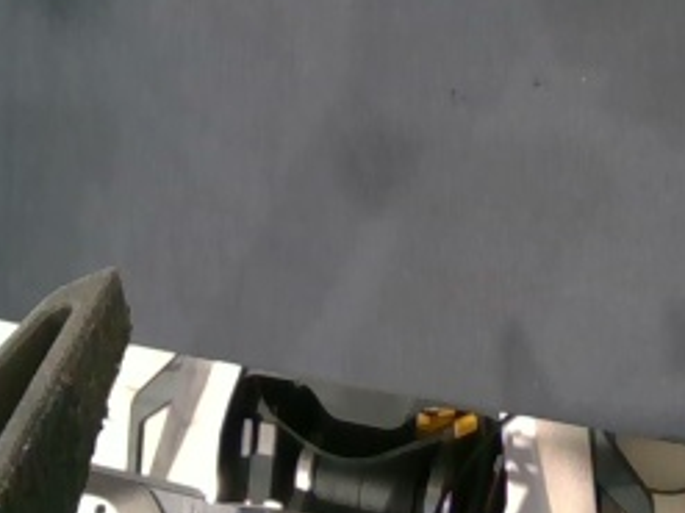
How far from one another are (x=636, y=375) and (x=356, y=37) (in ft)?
0.555

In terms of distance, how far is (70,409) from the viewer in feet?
0.346

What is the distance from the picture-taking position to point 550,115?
0.332 metres

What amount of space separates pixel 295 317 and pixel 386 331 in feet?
0.134

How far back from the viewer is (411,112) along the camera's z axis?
0.354m

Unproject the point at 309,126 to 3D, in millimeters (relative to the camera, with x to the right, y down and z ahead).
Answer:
(-13, -52, 372)

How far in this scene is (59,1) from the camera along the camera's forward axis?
42.1cm

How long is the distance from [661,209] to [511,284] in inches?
2.38

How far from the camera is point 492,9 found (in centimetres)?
34.1

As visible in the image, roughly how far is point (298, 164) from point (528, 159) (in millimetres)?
95

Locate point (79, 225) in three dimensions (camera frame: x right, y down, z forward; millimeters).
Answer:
(-119, -13, 418)

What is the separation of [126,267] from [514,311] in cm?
17.6

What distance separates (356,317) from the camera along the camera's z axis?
365mm

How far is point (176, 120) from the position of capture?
397mm

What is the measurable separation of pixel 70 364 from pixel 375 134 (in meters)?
0.266

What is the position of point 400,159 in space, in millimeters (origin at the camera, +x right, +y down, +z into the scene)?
(23, -37, 356)

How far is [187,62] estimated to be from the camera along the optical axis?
1.294 ft

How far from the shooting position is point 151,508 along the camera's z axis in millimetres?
471
